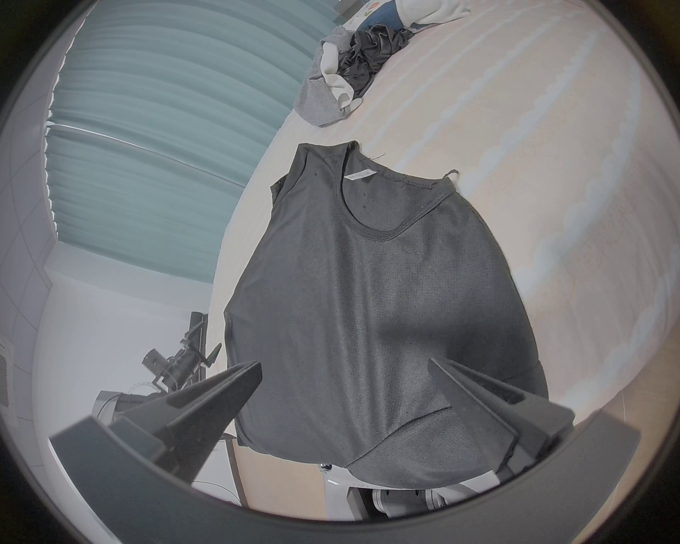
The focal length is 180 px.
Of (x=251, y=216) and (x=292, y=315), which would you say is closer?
(x=292, y=315)

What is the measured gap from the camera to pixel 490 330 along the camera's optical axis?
0.274 ft

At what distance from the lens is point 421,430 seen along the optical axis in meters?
0.092

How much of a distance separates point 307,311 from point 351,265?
8.7 centimetres

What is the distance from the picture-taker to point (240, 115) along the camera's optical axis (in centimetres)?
103.0

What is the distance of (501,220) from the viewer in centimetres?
9.4

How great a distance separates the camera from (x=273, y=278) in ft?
1.079

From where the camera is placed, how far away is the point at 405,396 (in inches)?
4.38

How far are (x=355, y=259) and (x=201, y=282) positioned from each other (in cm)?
288.6

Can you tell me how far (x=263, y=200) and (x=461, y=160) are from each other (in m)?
0.583

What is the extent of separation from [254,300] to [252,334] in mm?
75

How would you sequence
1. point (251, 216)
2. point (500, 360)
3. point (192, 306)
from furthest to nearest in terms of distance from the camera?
1. point (192, 306)
2. point (251, 216)
3. point (500, 360)

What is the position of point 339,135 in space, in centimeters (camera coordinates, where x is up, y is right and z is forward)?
(25.1, -0.1, 29.2)

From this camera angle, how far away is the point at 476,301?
95 millimetres

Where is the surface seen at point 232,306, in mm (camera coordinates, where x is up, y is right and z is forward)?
(-110, -333, 518)

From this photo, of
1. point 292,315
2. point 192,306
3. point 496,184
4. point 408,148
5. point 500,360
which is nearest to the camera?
point 500,360

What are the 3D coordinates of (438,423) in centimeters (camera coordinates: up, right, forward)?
(-9.4, 6.1, 8.6)

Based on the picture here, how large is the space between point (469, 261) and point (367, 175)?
5.78 inches

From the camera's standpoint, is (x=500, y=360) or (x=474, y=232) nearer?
(x=500, y=360)

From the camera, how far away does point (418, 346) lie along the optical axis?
117mm

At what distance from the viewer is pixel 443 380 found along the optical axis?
0.073 m

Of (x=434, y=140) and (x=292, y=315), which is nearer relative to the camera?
(x=434, y=140)

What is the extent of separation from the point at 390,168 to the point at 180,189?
197.5 centimetres
